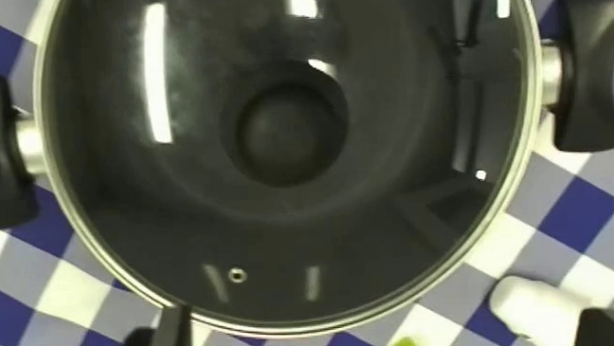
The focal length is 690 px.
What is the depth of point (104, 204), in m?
0.424
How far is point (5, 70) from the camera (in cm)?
45.5
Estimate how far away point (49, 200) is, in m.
0.487
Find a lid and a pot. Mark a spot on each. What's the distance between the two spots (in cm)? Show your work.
Lid: pixel (210, 196), depth ≈ 46.3 cm
Pot: pixel (585, 68), depth ≈ 33.4 cm
Gap across the image ≈ 19.3 cm
Depth gap = 46.3 - 33.4 = 12.9 cm
Distance = sqrt(gap across the image^2 + depth gap^2) = sqrt(19.3^2 + 12.9^2) = 23.2 cm
